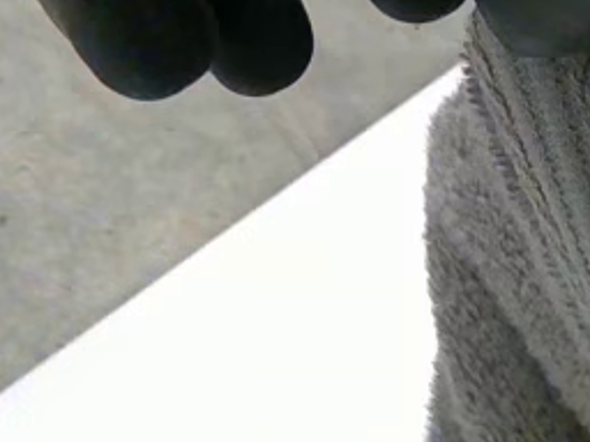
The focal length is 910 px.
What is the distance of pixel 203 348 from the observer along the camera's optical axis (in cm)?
56.0

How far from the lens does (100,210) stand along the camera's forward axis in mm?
676

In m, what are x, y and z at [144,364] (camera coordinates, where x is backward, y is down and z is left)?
(-0.585, 0.086, 0.090)

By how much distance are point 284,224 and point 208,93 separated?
0.389 ft

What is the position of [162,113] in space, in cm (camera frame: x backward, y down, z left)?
(-67.5, -7.9, 9.6)

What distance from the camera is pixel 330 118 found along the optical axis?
711 mm

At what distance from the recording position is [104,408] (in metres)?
0.568

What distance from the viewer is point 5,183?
656mm

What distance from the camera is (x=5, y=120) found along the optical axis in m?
0.648

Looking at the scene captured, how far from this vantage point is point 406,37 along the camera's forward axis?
0.717 meters

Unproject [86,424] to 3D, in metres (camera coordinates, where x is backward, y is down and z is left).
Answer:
(-0.561, 0.116, 0.119)

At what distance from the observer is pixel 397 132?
676mm

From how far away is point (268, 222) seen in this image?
66.4cm
